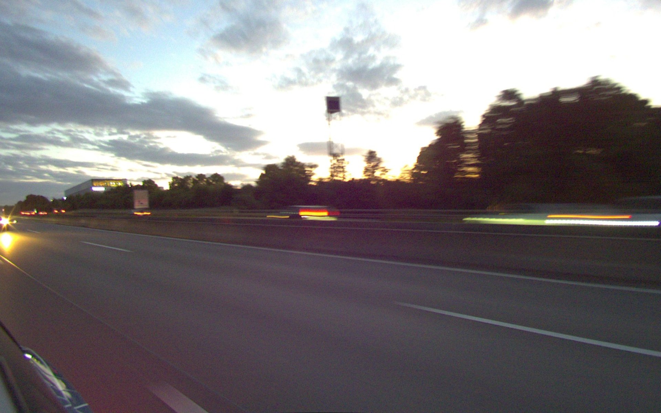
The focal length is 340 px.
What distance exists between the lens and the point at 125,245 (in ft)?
51.1

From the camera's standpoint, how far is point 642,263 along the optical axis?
653 centimetres

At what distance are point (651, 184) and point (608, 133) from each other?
5.40 meters

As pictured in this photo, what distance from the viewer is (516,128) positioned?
3073 cm

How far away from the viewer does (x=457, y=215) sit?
34.7 metres

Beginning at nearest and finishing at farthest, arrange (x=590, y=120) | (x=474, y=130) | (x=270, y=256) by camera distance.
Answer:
(x=270, y=256), (x=590, y=120), (x=474, y=130)

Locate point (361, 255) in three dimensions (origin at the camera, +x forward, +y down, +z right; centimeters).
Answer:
(1070, 152, 112)

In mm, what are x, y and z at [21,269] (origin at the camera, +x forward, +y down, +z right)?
(9161, 1659, -8117)

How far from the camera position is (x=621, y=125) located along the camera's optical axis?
3051cm

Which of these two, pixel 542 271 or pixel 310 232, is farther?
pixel 310 232

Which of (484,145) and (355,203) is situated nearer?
(484,145)

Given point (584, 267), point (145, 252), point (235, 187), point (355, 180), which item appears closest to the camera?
point (584, 267)

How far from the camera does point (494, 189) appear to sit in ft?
126

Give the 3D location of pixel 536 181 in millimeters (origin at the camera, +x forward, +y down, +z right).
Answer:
(29319, -1992, 18034)

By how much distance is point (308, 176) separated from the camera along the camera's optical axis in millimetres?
62446

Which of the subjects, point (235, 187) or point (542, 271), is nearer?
point (542, 271)

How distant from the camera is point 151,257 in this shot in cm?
1117

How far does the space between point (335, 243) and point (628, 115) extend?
3257 cm

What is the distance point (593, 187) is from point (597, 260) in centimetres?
2835

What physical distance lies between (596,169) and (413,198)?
16.5m

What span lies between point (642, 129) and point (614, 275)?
34.0 m

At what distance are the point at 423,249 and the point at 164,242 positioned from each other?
12787 millimetres

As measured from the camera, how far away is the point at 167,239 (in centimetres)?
1889
